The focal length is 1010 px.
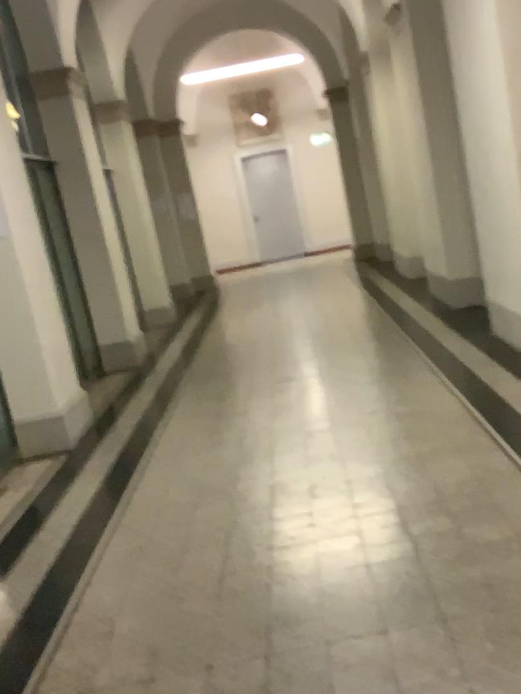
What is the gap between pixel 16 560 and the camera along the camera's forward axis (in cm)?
480

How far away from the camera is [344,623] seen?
343cm

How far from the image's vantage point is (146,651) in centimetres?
355

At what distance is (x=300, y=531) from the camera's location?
4.43 m
